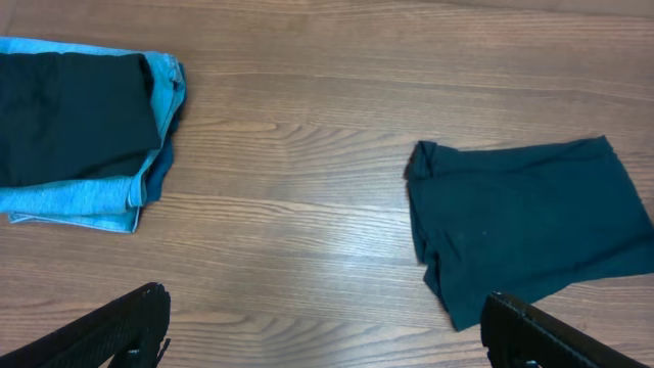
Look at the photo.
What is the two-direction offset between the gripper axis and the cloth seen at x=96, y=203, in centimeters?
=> left by 29.8 cm, down by 13.6 cm
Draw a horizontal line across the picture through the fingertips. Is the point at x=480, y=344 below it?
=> yes
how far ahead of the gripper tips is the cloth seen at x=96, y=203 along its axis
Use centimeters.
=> approx. 29.8 cm
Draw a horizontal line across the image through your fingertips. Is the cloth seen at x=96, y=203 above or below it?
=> above
